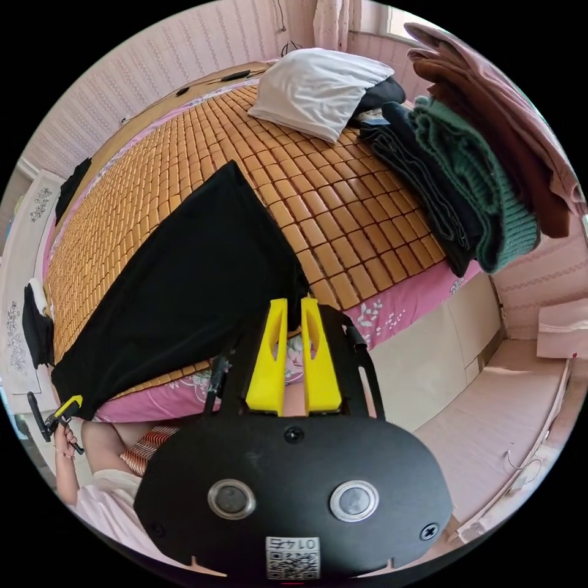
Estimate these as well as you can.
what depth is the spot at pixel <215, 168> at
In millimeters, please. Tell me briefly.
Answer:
Depth: 213 mm.
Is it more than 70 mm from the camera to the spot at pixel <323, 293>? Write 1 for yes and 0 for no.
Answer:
1
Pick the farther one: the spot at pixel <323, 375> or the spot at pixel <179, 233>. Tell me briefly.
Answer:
The spot at pixel <179, 233>, it's more distant.
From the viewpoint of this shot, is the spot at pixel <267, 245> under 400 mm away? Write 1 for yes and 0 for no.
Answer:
1
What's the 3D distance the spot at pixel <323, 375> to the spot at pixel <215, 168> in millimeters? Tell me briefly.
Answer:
That's roughly 320 mm.
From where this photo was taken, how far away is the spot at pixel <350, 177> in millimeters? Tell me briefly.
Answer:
About 195 mm.
